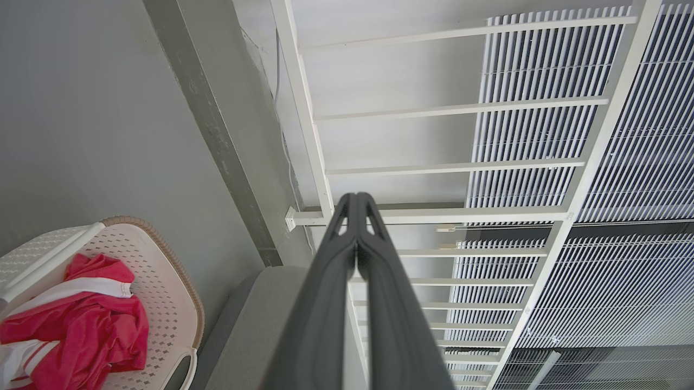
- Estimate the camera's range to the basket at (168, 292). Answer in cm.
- about 46.1 centimetres
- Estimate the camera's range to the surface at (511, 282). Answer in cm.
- about 107.9 centimetres
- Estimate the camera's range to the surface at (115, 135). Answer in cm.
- about 46.3 centimetres
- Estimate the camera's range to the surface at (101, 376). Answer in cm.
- about 37.6 centimetres
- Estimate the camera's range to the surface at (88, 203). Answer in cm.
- about 41.4 centimetres
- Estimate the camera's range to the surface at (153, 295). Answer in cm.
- about 45.8 centimetres
